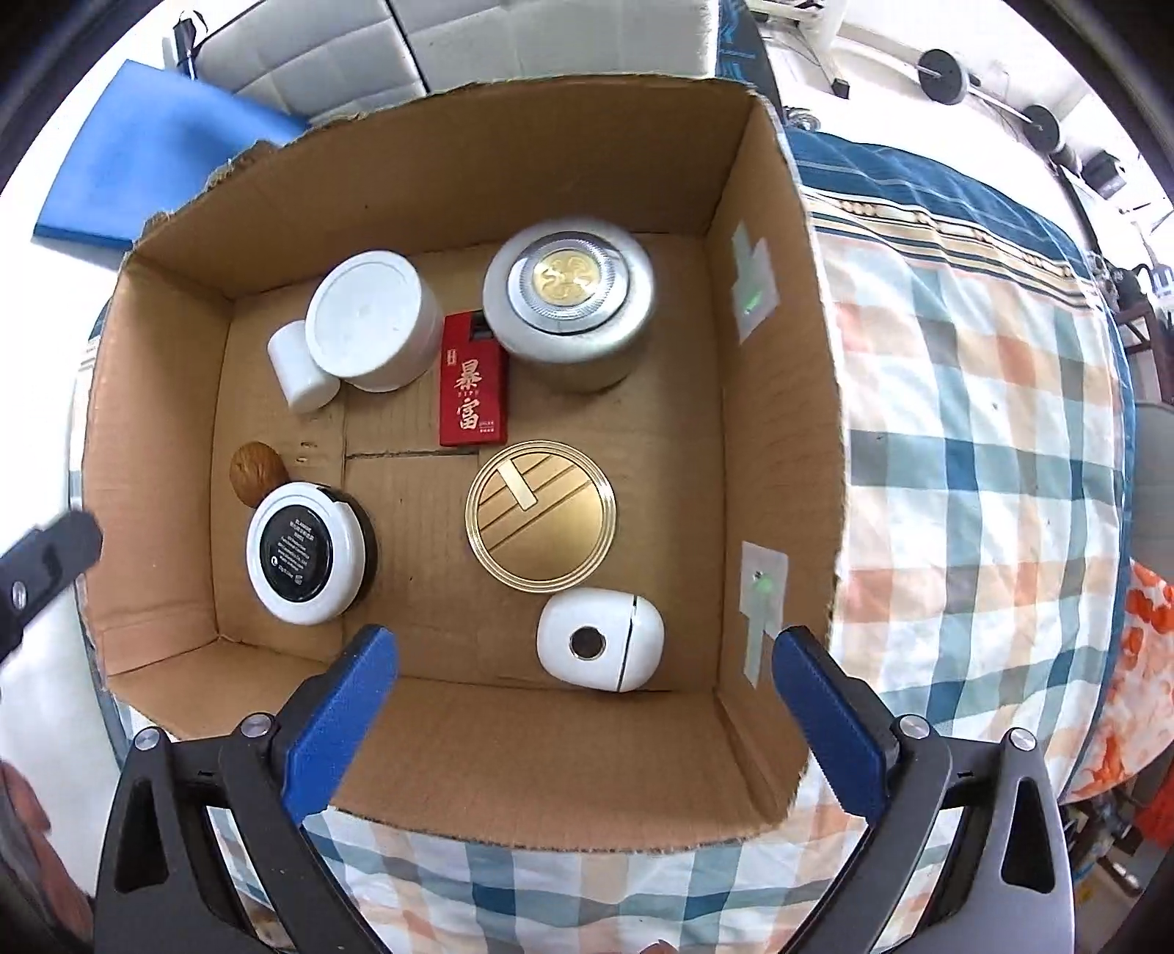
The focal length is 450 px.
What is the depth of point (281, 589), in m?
0.19
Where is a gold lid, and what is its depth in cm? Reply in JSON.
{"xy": [540, 508], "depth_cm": 18.0}
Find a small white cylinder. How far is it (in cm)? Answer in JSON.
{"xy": [307, 385], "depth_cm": 19.3}
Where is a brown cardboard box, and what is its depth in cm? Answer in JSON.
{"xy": [719, 445], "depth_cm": 20.4}
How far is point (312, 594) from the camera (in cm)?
18.9
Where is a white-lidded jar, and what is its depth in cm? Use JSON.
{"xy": [373, 316], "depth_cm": 18.2}
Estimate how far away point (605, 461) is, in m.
0.21
